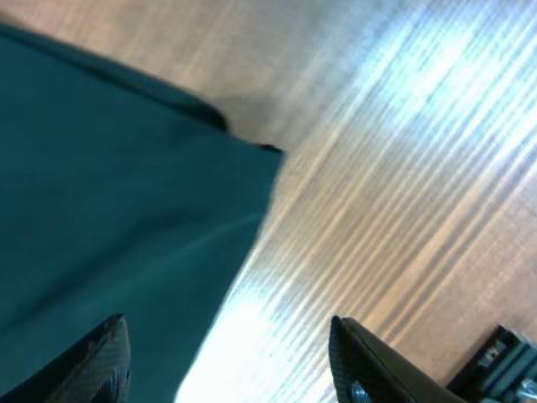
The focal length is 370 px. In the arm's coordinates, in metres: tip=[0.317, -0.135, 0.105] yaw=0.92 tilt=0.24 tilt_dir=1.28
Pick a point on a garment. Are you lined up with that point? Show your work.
Garment: pixel (74, 198)
Where the gripper would land: (191, 192)
Gap right in the image ≈ -0.060 m
Gap up in the image ≈ 0.001 m
Image right, in the arm's axes = (cos(yaw), sin(yaw)) = (cos(0.92), sin(0.92)) = (0.606, 0.796)
Image up, in the arm's axes = (-sin(yaw), cos(yaw)) = (-0.796, 0.606)
Move = gap right · image right + gap up · image up = -0.060 · (0.606, 0.796) + 0.001 · (-0.796, 0.606) = (-0.037, -0.047) m
Target = tip + move = (0.317, -0.135) + (-0.037, -0.047) = (0.280, -0.182) m
Length of the move = √((-0.037)² + (-0.047)²) = 0.060 m
Lined up (within 0.02 m)? 0.060 ≥ 0.02, so no
